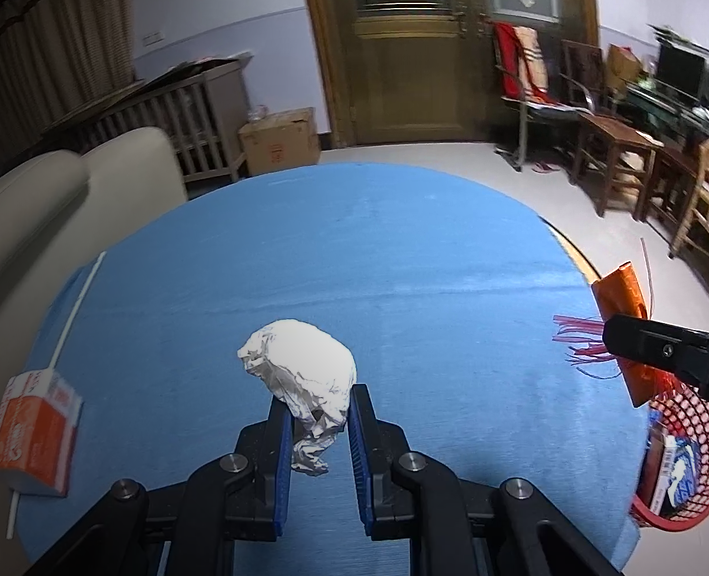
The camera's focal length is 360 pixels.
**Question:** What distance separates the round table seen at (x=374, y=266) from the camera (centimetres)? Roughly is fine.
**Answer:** That's 48 cm.

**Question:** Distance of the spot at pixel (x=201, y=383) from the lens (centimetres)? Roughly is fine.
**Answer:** Somewhere near 35 cm.

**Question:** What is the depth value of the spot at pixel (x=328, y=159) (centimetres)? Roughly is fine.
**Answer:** About 245 cm from the camera.

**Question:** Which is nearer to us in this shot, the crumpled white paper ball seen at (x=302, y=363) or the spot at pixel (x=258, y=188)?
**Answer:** The crumpled white paper ball seen at (x=302, y=363) is closer to the camera.

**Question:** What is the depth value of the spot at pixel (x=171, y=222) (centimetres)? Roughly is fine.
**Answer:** Approximately 66 cm.

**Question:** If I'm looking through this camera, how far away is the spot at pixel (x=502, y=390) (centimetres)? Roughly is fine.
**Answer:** Somewhere near 32 cm.

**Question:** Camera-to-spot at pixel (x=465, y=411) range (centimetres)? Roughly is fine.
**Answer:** I'd say 31 cm.

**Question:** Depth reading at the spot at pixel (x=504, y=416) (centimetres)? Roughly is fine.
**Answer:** The depth is 30 cm.

